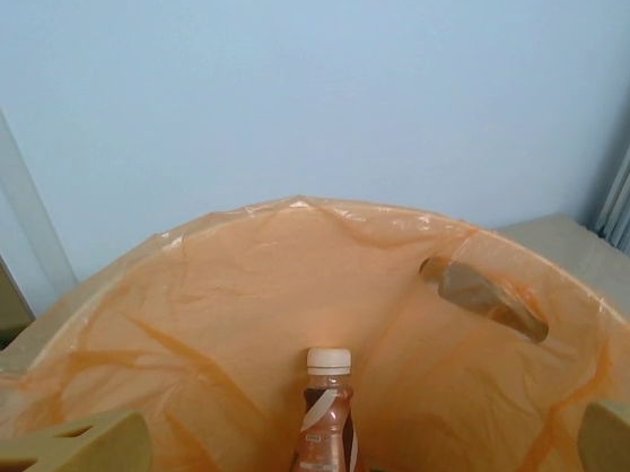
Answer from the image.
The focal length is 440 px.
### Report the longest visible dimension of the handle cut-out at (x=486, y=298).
8.4 centimeters.

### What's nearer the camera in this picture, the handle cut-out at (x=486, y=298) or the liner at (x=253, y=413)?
The handle cut-out.

